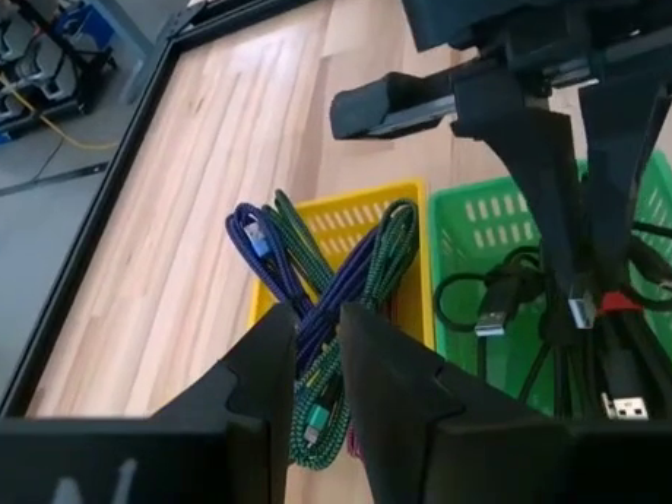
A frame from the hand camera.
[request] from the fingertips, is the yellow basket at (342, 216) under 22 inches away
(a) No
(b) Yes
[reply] b
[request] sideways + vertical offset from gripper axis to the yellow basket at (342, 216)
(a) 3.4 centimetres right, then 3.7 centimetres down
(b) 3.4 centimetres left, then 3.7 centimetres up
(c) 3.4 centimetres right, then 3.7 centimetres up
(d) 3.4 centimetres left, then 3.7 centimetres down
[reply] a
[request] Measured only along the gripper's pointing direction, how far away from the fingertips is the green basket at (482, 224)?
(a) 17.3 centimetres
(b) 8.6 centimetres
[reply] a
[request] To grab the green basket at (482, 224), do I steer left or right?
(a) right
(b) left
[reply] a
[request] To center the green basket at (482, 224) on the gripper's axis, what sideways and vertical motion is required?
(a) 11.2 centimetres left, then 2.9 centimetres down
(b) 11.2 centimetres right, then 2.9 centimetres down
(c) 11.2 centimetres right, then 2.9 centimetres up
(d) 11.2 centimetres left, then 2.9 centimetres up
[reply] b
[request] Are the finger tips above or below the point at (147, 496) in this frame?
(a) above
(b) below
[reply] a
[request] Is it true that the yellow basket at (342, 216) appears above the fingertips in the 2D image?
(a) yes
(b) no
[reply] a
